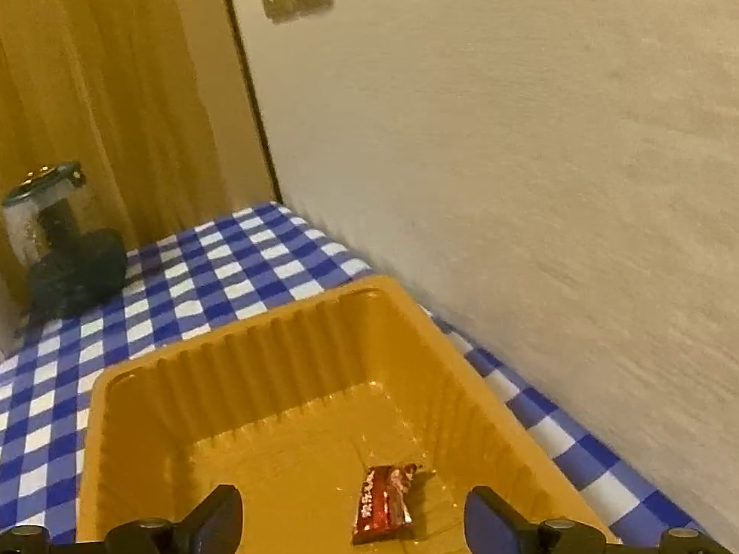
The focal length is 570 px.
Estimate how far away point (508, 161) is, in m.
0.292
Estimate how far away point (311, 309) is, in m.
0.375
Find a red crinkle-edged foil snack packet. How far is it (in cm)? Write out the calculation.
Pixel: (382, 512)
Endpoints: (359, 500), (407, 506)
Size in pixels = √((407 − 359)² + (506 − 500)²) = 48 px
Real size ≈ 2.6 cm
Distance from the camera = focal length × real size / size in pixels = 570 × 2.6 / 48 = 30.9 cm
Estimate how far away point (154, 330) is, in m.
0.538
